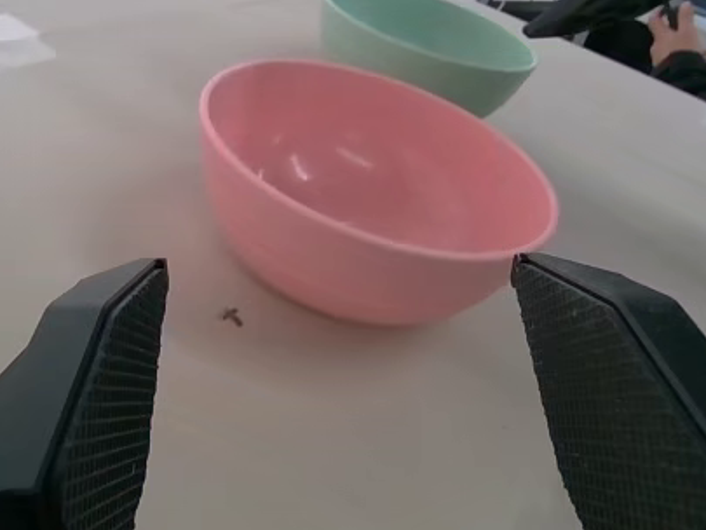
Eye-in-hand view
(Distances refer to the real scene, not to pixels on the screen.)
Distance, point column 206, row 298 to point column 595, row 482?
around 188 millimetres

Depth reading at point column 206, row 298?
around 252 millimetres

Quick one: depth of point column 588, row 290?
around 86 millimetres

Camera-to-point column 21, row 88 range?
around 336 millimetres

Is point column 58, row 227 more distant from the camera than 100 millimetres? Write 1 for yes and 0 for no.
1

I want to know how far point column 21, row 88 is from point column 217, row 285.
around 174 millimetres

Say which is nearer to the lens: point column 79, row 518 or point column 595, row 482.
point column 79, row 518

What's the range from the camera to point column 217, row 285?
around 259 millimetres

